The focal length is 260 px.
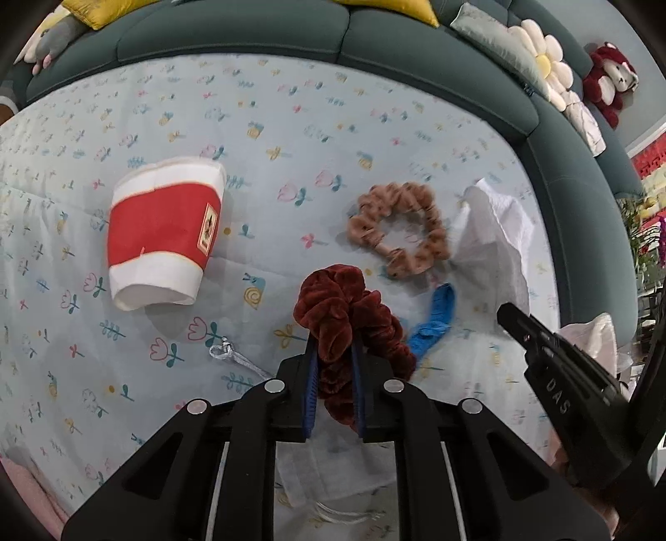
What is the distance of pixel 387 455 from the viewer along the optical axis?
0.449 feet

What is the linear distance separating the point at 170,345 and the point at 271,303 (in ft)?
0.234

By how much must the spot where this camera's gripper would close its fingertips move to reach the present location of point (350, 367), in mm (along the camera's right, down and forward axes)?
(8, 9, -20)

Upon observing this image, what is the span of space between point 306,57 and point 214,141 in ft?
1.808

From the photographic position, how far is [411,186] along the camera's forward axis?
178 mm

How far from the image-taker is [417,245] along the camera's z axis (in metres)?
0.187

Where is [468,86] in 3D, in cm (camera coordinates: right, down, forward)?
(38.8, -53.4, 52.2)

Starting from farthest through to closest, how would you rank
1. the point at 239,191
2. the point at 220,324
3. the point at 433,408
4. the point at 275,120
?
the point at 275,120 > the point at 239,191 > the point at 220,324 > the point at 433,408

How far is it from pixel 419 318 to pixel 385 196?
89 millimetres

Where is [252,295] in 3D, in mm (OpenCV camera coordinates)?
(-50, 15, 151)

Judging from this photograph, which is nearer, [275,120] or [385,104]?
[275,120]

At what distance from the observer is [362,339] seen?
120 millimetres

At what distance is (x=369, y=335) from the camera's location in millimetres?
121

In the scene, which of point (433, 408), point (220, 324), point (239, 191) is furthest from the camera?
point (239, 191)

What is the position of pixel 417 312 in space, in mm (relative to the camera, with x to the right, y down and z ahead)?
(59, 29, 172)

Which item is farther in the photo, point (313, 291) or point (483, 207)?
point (483, 207)

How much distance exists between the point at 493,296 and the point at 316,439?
0.585 ft

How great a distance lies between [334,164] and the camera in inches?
7.60

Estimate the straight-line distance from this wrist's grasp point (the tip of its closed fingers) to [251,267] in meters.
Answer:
0.068

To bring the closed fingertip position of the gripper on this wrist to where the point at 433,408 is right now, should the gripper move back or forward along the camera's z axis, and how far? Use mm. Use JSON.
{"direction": "back", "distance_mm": 63}

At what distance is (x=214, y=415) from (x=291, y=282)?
10.0 centimetres

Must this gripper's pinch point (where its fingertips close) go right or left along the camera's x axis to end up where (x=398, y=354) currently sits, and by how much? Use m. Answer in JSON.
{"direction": "right", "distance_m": 0.035}

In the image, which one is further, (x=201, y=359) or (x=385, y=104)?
(x=385, y=104)

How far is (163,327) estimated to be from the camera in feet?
0.430

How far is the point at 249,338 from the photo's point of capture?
0.143 metres

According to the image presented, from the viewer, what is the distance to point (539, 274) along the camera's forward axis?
219mm

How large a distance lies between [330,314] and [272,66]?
29.0cm
